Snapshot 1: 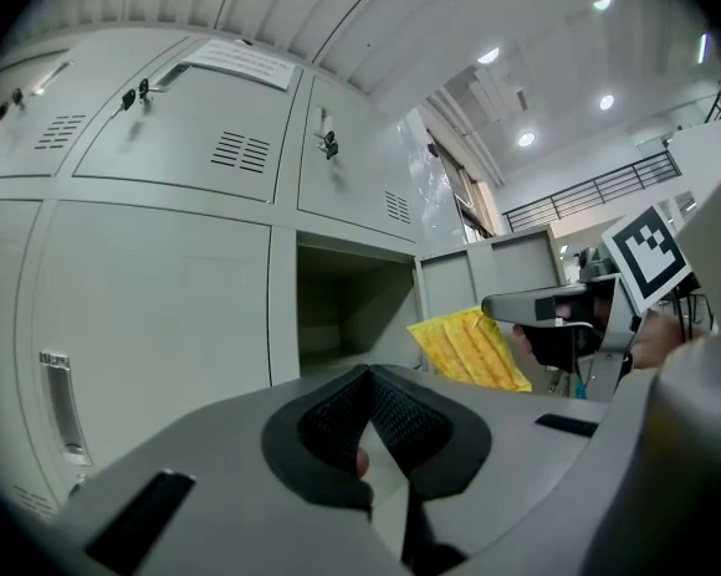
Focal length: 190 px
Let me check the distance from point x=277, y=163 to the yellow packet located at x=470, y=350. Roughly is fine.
roughly 34 cm
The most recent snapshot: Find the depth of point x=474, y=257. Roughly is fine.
roughly 30 cm
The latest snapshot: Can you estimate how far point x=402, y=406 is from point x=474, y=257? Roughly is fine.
roughly 30 cm
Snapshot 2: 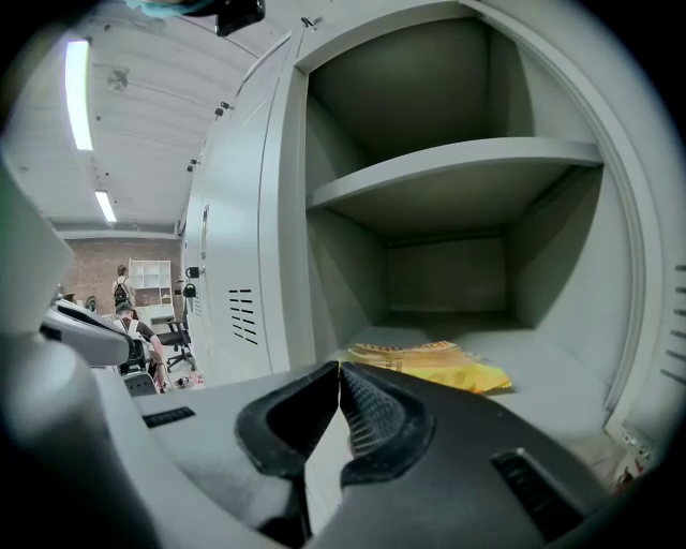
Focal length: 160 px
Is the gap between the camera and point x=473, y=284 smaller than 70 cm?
yep
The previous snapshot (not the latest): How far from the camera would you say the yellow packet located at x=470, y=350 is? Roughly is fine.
roughly 19 cm
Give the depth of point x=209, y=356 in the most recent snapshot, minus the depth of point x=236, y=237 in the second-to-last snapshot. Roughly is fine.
11 cm
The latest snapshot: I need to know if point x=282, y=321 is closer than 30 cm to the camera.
yep
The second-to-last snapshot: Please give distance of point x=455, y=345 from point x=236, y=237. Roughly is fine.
roughly 27 cm
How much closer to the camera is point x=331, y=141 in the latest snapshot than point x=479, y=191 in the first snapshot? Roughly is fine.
496 cm
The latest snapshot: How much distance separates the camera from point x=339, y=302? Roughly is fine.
roughly 24 cm
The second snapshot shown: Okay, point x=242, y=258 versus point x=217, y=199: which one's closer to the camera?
point x=242, y=258
